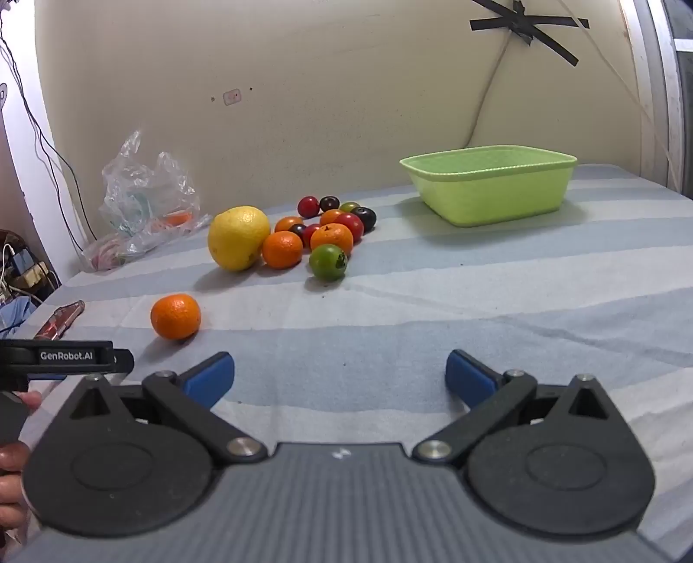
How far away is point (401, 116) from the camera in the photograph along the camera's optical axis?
45.8 cm

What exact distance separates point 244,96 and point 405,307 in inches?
18.79

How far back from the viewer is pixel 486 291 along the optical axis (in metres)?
0.19

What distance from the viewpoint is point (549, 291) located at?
17.5 centimetres

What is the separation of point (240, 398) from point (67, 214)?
0.86 metres

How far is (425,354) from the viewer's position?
162 mm

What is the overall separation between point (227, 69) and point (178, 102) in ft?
0.39

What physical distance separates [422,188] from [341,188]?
9.52 inches

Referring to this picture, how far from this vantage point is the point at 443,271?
8.95 inches

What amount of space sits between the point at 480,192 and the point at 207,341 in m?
0.25

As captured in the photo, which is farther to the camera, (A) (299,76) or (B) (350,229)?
(A) (299,76)

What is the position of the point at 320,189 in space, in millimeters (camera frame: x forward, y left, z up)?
(542, 34, 155)

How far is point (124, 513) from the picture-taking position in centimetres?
3.3

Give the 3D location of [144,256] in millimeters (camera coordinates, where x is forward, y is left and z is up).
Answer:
(488, 343, 40)

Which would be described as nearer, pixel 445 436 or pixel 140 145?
pixel 445 436

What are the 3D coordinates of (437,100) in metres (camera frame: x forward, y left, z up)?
(0.434, -0.152, 0.280)

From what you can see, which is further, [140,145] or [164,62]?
[140,145]

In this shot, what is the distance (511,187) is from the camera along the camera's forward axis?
9.86 inches

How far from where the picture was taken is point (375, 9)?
368 millimetres

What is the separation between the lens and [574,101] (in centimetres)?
37.3

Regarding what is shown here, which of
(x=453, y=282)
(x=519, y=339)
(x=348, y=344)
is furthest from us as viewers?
(x=453, y=282)

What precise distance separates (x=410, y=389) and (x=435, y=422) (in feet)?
0.08

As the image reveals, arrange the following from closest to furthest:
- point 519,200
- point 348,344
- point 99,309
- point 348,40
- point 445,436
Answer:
point 445,436
point 348,344
point 519,200
point 99,309
point 348,40
